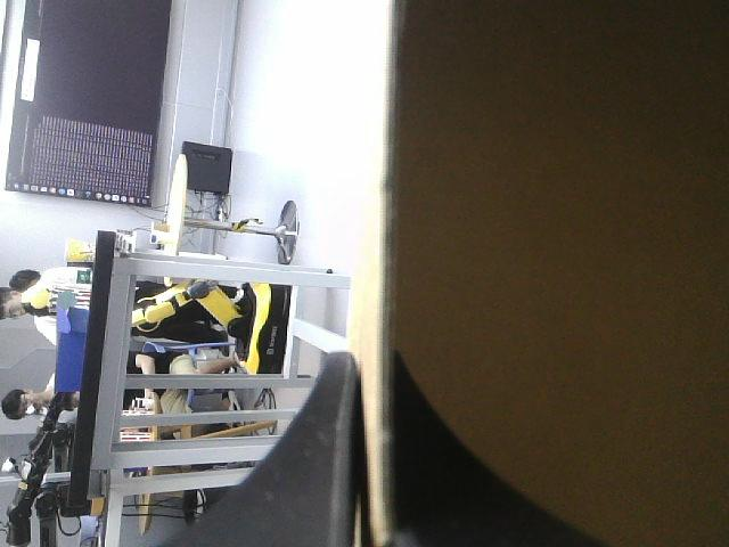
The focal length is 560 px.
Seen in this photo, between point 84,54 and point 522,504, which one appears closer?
point 522,504

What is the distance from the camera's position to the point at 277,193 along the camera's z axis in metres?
4.020

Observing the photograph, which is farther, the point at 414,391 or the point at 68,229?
the point at 68,229

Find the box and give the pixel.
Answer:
(558, 262)

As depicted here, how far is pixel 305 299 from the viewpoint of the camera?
11.171 feet

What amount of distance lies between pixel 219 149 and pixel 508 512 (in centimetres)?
529.4

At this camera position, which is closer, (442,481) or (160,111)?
(442,481)

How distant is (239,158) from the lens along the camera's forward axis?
16.484 ft

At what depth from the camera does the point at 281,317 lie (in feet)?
11.708

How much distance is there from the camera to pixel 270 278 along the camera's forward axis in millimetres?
1998

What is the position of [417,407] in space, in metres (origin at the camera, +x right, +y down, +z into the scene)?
(0.009, 0.026, 0.091)

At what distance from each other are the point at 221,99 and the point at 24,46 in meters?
1.596

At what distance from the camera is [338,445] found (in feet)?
0.266

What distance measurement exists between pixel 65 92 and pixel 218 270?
3.766m

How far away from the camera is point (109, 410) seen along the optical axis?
157.4cm

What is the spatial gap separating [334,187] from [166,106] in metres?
2.688

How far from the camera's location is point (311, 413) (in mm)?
90

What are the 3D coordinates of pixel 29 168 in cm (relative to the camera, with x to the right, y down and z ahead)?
(-268.9, -63.1, 462.9)
